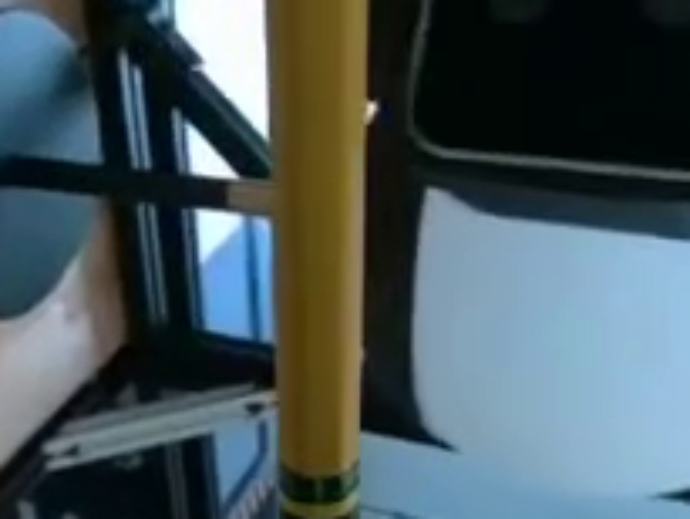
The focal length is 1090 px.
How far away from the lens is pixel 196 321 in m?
0.739

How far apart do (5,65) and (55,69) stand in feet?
0.139

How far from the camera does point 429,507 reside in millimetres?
3677

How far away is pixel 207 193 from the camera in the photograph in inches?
19.49

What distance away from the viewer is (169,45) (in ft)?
2.030

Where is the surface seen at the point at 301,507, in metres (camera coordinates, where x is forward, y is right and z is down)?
(0.096, -0.004, 0.022)

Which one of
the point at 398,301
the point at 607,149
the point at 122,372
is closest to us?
the point at 607,149

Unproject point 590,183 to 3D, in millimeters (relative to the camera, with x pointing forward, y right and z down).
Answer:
(145, 30, -9)

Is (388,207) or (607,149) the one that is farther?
(388,207)

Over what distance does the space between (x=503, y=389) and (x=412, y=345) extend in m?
0.037

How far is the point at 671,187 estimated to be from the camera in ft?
0.464

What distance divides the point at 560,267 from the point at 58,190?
25.7cm

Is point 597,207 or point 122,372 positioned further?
point 122,372

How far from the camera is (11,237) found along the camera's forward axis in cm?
53.3

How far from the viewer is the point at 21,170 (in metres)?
0.523

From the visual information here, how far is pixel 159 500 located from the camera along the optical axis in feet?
2.513

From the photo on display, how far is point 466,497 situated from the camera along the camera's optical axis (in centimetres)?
362.7

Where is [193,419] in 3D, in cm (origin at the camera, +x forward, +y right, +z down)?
(67.7, -9.6, 10.1)

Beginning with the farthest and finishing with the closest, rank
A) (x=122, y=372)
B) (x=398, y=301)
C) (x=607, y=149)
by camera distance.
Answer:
(x=122, y=372) > (x=398, y=301) > (x=607, y=149)

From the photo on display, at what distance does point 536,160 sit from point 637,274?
25.0 cm
